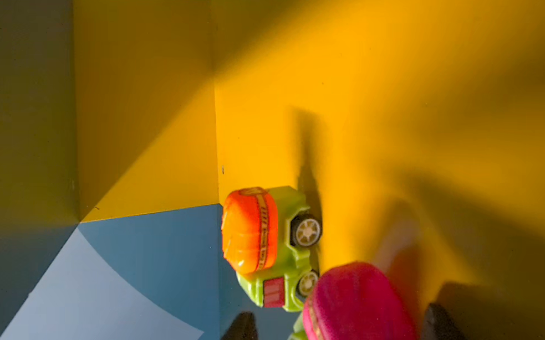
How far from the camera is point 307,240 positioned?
0.518 feet

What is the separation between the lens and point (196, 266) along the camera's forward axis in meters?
0.555

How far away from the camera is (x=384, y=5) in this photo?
0.320ft

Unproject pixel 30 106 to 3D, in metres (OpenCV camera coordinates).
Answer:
(-0.135, -0.036, 0.235)

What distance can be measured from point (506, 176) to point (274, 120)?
0.492 ft

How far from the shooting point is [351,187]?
0.430ft

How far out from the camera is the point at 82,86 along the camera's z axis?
1.178ft

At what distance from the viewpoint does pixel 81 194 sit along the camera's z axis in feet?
1.217

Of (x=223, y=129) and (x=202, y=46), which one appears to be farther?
(x=202, y=46)

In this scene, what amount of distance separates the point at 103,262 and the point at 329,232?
0.448 metres

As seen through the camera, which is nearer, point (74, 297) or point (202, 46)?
point (202, 46)

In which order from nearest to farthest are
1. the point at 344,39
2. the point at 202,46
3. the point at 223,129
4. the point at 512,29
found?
the point at 512,29, the point at 344,39, the point at 223,129, the point at 202,46

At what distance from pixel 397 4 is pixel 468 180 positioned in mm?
47

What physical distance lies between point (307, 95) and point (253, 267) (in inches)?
2.74

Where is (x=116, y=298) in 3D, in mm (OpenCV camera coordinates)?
(-194, 151, 544)

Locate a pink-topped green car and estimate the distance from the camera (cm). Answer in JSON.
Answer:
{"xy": [360, 329], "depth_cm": 9.8}

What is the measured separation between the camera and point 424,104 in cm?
8.9

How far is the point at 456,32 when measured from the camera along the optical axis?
75 mm
